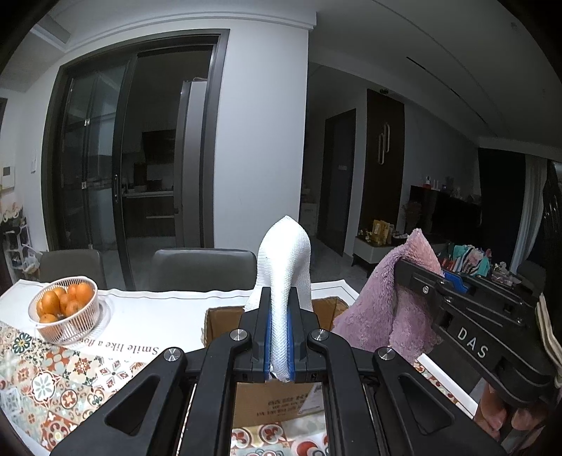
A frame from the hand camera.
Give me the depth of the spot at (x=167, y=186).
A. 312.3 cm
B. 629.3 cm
A. 312.3 cm
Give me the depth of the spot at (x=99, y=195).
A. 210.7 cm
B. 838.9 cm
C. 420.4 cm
A. 210.7 cm
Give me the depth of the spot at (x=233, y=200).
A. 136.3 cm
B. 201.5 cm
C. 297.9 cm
A. 136.3 cm
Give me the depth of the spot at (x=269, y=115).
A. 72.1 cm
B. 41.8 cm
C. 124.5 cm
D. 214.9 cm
C. 124.5 cm
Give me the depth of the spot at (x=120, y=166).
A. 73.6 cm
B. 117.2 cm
B. 117.2 cm
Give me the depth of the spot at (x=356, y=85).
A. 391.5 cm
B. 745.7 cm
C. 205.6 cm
C. 205.6 cm
